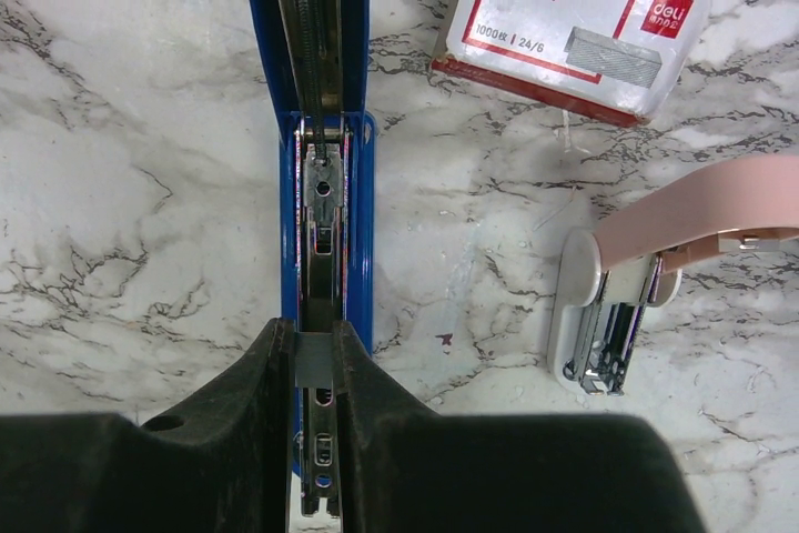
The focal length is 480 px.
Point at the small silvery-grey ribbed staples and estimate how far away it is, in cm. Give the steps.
Position in the image: (313, 366)
Edge pixels: (313, 333), (313, 388)
Apparent size = 388 - 333 = 55 px
Actual size ≈ 1.7 cm
Distance from the camera = focal length * actual size / apparent size = 480 * 1.7 / 55 = 14.8 cm
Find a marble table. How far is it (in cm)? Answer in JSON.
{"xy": [58, 200], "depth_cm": 17.9}
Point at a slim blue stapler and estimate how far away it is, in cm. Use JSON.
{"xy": [357, 222], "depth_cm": 15.3}
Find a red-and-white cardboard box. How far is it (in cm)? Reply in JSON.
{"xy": [568, 50], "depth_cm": 13.8}
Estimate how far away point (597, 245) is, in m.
0.151
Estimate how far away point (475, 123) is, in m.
0.161
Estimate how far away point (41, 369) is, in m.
0.205
